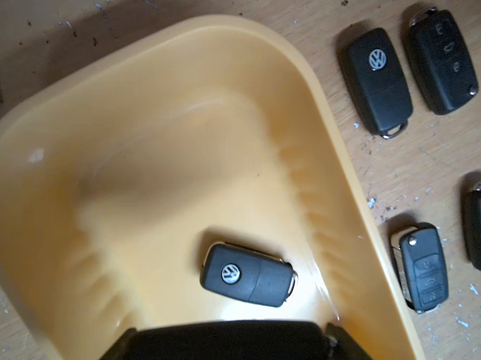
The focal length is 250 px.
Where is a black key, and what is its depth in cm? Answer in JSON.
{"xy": [418, 252], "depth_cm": 18.7}
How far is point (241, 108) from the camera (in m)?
0.169
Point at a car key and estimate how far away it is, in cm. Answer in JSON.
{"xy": [435, 46], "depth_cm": 17.1}
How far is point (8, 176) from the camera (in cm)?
11.3
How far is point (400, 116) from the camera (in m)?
0.174
